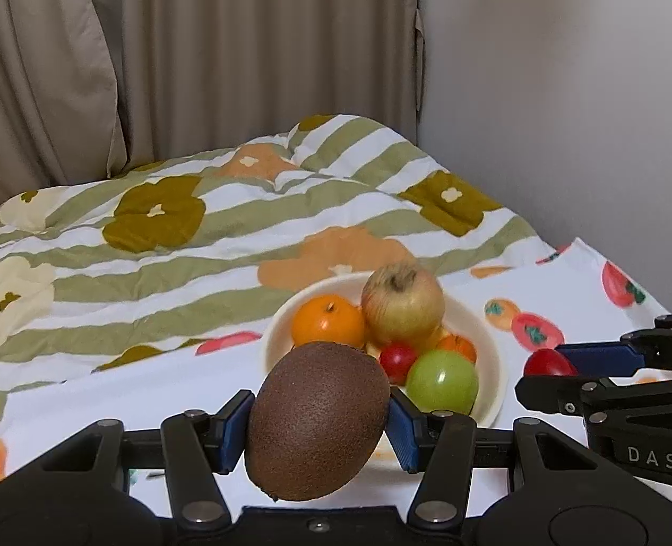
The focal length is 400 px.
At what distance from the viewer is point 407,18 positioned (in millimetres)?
1147

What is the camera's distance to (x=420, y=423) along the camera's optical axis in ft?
0.353

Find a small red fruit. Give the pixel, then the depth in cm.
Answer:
[397,358], 30.3 cm

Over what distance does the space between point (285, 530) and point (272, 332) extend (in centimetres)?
26.5

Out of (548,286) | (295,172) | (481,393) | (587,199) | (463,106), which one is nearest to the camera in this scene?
(481,393)

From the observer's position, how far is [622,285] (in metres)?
0.390

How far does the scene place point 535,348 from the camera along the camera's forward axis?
348 mm

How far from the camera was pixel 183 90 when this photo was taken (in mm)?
1071

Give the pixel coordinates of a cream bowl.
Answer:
[487,348]

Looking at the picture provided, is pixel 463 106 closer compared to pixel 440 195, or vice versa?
pixel 440 195

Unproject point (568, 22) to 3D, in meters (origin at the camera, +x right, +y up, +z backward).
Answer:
(0.565, 0.622, -0.690)

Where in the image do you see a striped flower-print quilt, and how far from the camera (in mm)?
(166, 237), 793 mm

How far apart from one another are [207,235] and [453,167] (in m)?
0.905

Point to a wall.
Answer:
[589, 97]

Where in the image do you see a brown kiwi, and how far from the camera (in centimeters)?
(316,425), 11.5 centimeters

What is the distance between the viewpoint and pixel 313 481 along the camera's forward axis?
11.4 cm

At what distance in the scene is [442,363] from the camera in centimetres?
26.8

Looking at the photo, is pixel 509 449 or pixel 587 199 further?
pixel 587 199

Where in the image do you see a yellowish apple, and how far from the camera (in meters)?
[402, 302], 0.307 meters

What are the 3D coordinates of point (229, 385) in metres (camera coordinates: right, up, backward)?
(-0.090, -0.094, -0.315)

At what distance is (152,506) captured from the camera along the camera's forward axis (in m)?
0.222

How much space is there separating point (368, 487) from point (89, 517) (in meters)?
0.235

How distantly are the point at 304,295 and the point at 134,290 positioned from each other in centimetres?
48.8
